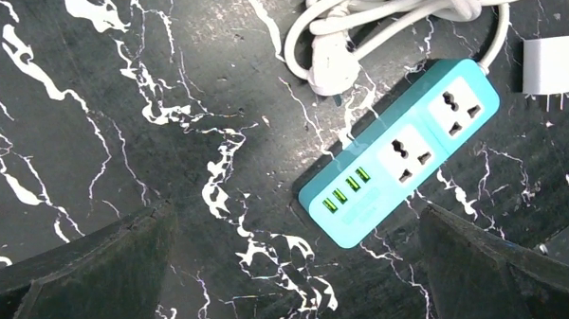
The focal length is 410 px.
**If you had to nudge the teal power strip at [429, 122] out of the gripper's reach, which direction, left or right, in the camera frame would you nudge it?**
Right

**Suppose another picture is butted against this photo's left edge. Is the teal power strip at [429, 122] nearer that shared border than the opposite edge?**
No

